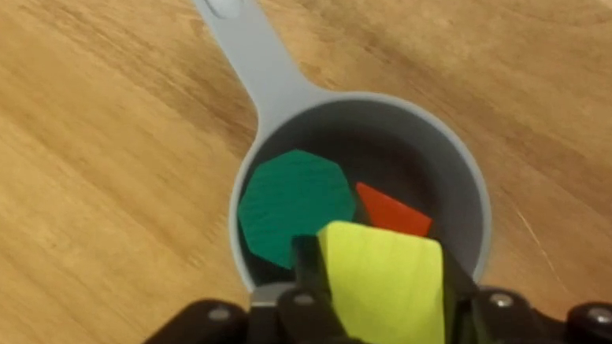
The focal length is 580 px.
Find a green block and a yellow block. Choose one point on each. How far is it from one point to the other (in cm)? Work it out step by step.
Green block: pixel (295, 198), depth ≈ 19.1 cm
Yellow block: pixel (383, 263), depth ≈ 14.4 cm
Offset in the image plane ≈ 2.5 cm
Depth offset = 19.1 - 14.4 = 4.7 cm
Straight-line distance = sqrt(offset in the image plane^2 + depth offset^2) = sqrt(2.5^2 + 4.7^2) = 5.3 cm
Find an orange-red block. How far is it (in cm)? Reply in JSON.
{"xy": [394, 216], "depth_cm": 21.0}
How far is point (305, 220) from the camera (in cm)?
19.0
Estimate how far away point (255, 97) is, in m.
0.195
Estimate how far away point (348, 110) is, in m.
0.199
